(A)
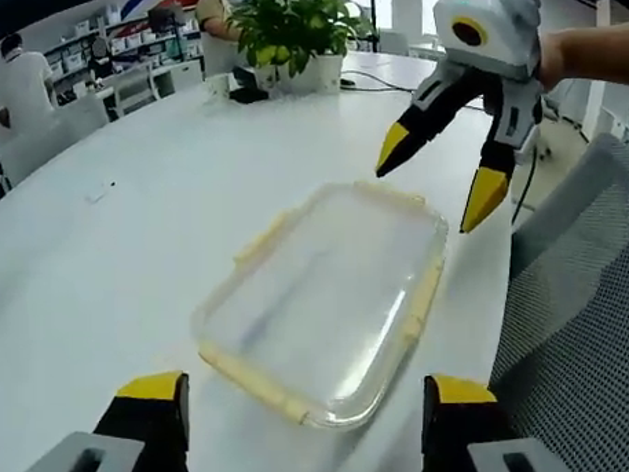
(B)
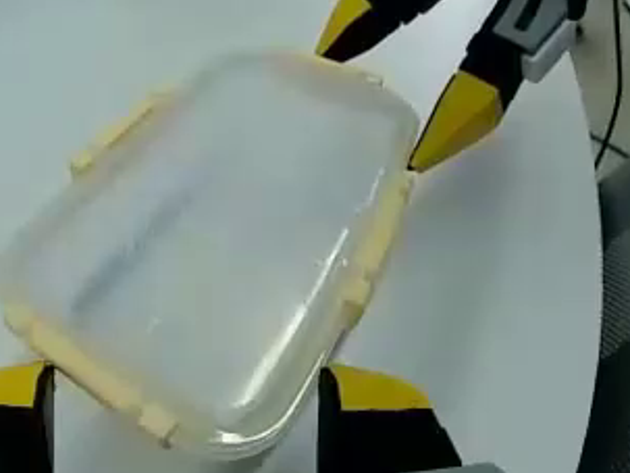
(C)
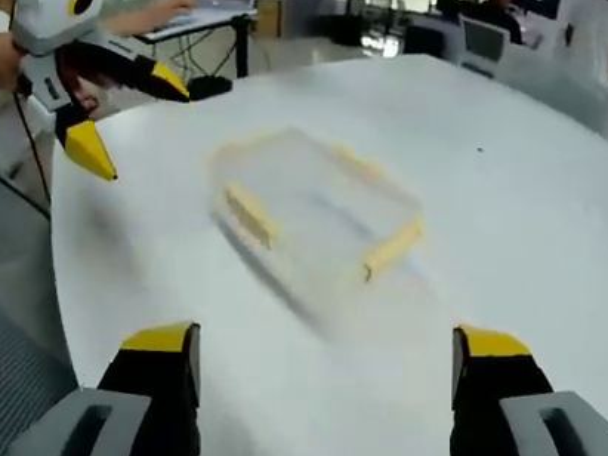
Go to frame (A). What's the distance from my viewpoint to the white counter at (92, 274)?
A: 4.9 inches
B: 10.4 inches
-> B
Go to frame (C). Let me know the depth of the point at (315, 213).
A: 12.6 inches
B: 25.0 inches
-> A
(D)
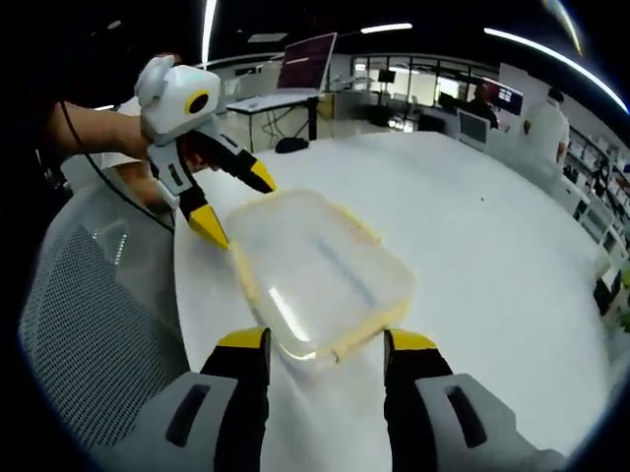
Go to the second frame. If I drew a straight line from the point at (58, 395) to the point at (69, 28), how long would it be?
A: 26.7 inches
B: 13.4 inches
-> B
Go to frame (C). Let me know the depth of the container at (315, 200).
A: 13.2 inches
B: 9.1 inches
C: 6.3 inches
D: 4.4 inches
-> A
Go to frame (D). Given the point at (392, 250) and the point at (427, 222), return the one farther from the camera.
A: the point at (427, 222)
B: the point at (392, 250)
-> A
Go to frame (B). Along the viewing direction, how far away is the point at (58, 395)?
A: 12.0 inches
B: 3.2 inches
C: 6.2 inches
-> C
